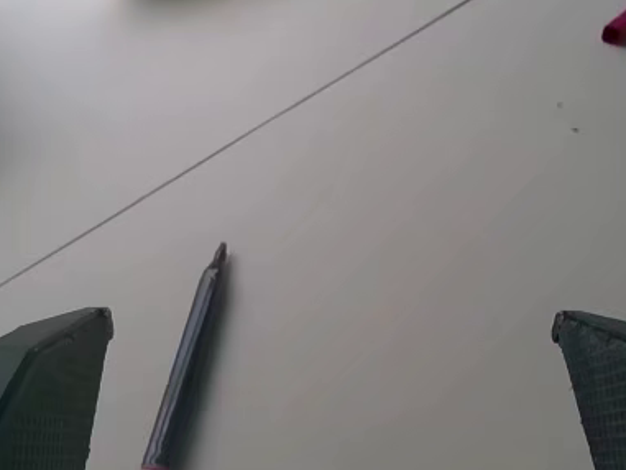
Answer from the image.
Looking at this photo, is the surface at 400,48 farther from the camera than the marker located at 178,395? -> yes
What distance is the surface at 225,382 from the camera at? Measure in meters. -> 0.225
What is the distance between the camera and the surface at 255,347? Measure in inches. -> 9.2
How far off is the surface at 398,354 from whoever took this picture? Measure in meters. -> 0.230
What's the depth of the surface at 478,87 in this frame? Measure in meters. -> 0.336
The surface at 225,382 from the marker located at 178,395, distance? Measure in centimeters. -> 1.8
